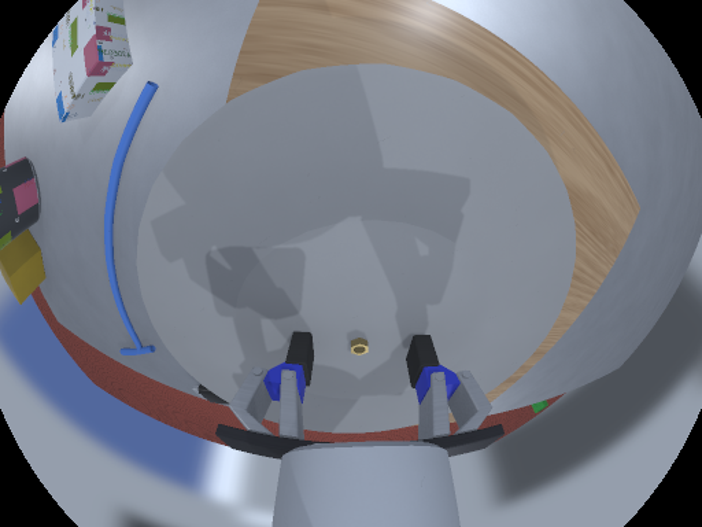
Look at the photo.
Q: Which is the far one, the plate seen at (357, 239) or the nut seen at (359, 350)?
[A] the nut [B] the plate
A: [A]
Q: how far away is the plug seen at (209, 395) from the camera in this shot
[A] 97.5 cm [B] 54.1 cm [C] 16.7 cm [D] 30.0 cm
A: [C]
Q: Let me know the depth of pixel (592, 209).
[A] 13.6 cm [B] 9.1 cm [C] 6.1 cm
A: [B]
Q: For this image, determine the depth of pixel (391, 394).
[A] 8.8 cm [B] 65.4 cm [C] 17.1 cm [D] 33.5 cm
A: [C]
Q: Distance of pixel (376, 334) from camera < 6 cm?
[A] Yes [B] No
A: [B]
